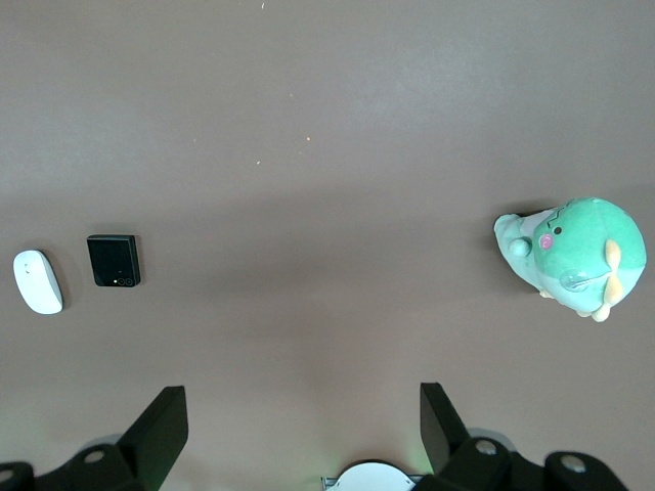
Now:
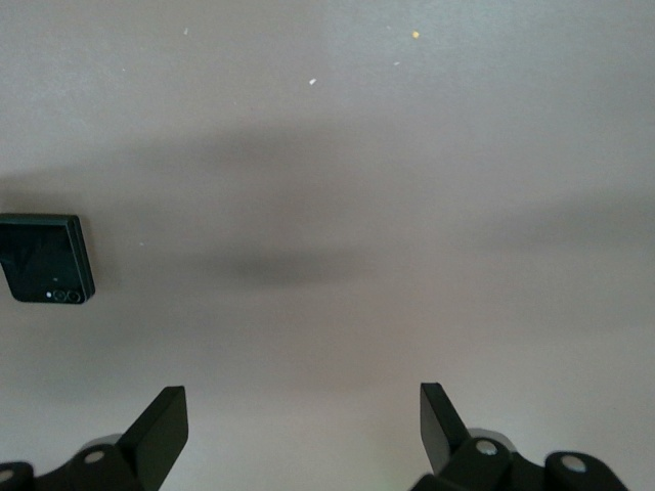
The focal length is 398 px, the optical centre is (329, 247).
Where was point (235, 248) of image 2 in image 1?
[220, 252]
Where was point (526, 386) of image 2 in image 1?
[401, 340]
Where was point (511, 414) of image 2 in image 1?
[395, 361]
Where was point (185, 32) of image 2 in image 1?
[194, 140]
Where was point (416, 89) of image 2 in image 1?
[311, 165]
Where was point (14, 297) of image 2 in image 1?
[96, 283]
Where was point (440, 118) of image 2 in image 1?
[325, 179]
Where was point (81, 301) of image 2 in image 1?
[132, 285]
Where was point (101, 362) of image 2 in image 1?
[141, 327]
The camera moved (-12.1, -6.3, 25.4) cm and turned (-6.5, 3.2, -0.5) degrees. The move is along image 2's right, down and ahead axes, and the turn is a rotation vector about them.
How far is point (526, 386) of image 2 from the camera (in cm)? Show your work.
In image 1: (401, 340)
Lens distortion: small
With the camera's turn undone = (401, 340) rotated by (6.5, -3.2, 0.5) degrees = (376, 293)
Disparity in x = 376 - 526 = -150 px
Pixels from centre = 376 - 329 = 47 px
Depth = (focal length · move right - pixels from centre · move ahead) / disparity = (398 · (-12.1) - 47 · 25.4) / (-150) = (-4815.8 - 1193.8) / (-150) = -6009.6 / (-150) = 40.1 cm
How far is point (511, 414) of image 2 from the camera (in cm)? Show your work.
In image 1: (395, 361)
Lens distortion: small
With the camera's turn undone = (395, 361) rotated by (6.5, -3.2, 0.5) degrees = (370, 313)
Disparity in x = 370 - 511 = -141 px
Pixels from centre = 370 - 329 = 41 px
Depth = (focal length · move right - pixels from centre · move ahead) / disparity = (398 · (-12.1) - 41 · 25.4) / (-141) = (-4815.8 - 1041.4) / (-141) = -5857.2 / (-141) = 41.5 cm
